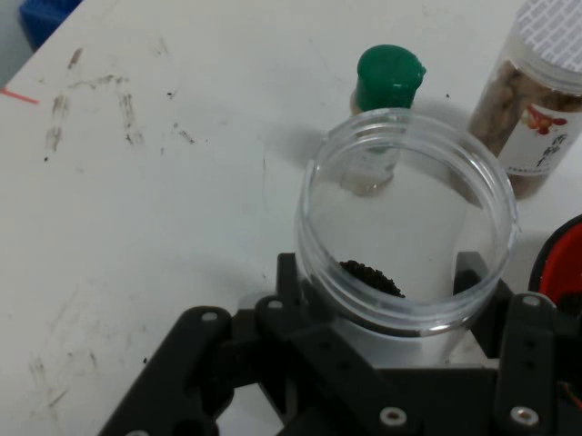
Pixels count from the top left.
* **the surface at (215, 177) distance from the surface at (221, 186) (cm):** 1
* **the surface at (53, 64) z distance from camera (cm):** 43
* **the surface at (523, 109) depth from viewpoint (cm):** 31
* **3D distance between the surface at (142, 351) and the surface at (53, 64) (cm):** 25
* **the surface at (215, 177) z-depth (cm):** 37
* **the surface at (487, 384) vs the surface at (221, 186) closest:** surface at (487, 384)
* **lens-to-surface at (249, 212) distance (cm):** 36
